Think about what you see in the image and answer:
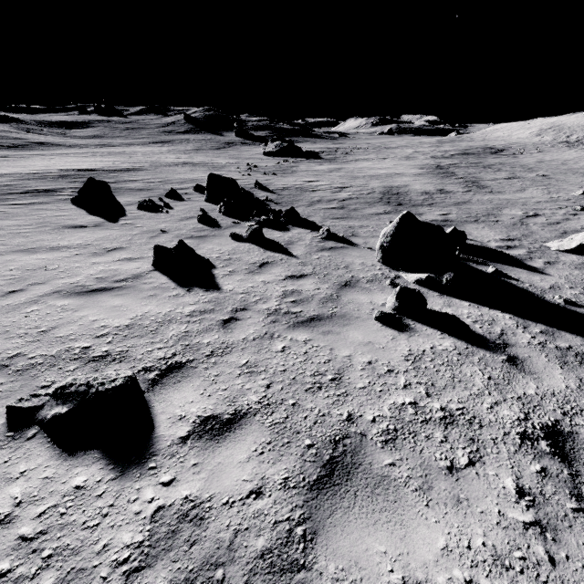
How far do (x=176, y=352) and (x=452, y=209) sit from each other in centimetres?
1445

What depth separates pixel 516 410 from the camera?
3.18 meters

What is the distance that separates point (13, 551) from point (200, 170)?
27.4m

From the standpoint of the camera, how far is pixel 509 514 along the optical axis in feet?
7.21

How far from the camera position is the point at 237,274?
258 inches

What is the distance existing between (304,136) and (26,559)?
8951 centimetres

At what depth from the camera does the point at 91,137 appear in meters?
63.6

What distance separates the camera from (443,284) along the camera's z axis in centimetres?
607

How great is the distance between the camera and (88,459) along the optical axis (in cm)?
243

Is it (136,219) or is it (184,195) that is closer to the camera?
(136,219)

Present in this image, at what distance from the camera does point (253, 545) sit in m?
1.93

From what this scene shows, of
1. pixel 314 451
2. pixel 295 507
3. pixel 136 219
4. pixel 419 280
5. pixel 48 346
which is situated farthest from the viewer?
pixel 136 219

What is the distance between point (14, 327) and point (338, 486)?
490cm

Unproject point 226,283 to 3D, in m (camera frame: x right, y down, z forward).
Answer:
(-1.35, -0.18, 6.05)

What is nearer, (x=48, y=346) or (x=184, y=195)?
(x=48, y=346)

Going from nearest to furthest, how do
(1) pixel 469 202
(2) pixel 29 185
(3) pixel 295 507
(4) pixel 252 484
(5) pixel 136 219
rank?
(3) pixel 295 507, (4) pixel 252 484, (5) pixel 136 219, (1) pixel 469 202, (2) pixel 29 185

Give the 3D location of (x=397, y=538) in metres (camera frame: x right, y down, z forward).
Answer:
(0.73, 1.70, 2.01)

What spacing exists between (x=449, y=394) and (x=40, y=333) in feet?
17.8

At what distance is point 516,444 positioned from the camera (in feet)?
9.11

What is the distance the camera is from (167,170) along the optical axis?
985 inches

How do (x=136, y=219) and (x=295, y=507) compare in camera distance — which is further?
(x=136, y=219)

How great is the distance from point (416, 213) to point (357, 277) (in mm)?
8224

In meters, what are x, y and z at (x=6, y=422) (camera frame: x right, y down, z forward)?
(-2.65, 1.22, 2.72)
